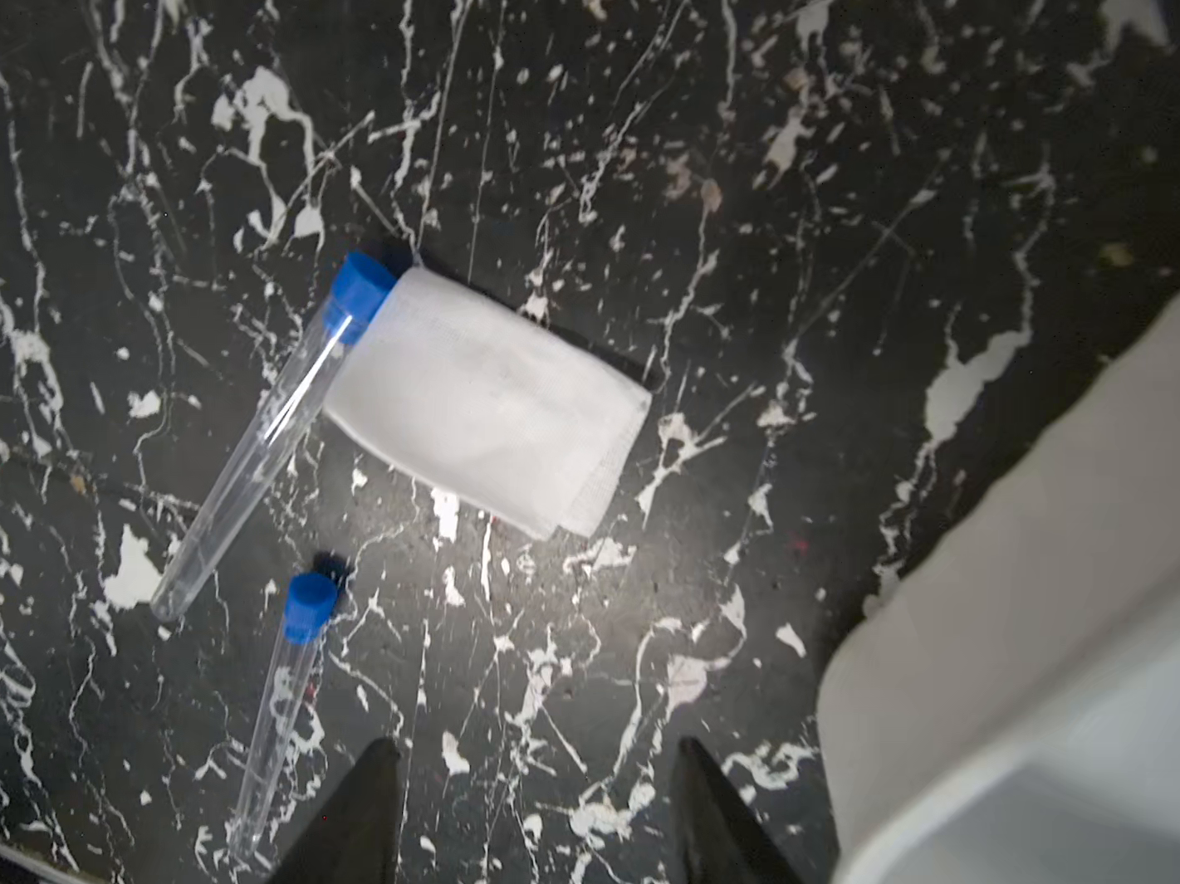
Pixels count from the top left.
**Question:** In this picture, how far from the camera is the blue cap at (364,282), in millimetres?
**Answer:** About 146 mm.

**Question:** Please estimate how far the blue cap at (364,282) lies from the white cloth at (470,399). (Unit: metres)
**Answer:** About 0.04 m.

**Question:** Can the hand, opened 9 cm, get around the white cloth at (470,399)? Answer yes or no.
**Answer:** Yes.

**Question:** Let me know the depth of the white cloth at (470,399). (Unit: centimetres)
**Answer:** About 16 cm.

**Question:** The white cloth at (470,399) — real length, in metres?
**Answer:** About 0.08 m.

